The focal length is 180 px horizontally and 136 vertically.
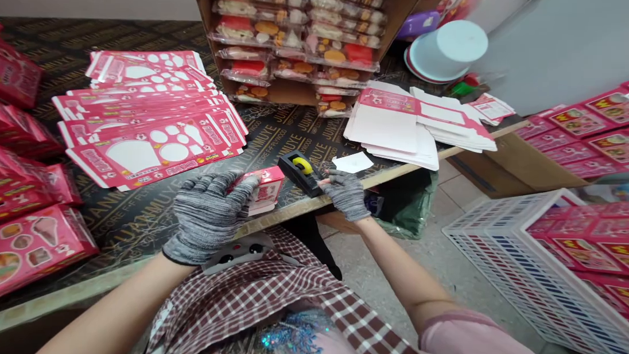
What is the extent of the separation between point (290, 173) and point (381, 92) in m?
0.553

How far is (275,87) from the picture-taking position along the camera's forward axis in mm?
579

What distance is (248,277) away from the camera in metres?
0.347

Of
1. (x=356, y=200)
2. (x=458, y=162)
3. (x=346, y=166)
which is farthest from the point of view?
(x=458, y=162)

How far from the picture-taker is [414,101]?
0.677 meters

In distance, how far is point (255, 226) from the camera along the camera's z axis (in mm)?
383

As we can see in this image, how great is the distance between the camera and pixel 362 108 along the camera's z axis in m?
0.622

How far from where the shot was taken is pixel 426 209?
696 millimetres

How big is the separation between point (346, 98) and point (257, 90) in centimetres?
31.4

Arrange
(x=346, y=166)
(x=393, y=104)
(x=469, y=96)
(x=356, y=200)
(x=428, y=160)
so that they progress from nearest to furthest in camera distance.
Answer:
(x=356, y=200) → (x=346, y=166) → (x=428, y=160) → (x=393, y=104) → (x=469, y=96)

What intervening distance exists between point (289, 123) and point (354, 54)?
0.288 meters

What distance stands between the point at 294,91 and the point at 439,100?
0.584 metres

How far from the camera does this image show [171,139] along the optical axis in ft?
1.268

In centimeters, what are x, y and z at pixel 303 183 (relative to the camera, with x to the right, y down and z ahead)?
(-2.9, 2.1, 44.4)

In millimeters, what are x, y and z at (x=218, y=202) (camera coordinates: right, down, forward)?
(-99, 35, 184)

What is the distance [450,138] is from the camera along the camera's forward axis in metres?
0.670

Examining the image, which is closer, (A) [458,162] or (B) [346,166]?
(B) [346,166]

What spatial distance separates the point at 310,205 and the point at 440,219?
1333 millimetres

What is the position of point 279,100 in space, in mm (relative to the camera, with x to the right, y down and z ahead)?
(-117, -341, 576)

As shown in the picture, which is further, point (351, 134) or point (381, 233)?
point (351, 134)

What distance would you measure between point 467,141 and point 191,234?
2.798ft

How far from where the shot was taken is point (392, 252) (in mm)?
358

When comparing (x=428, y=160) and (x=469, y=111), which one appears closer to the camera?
(x=428, y=160)
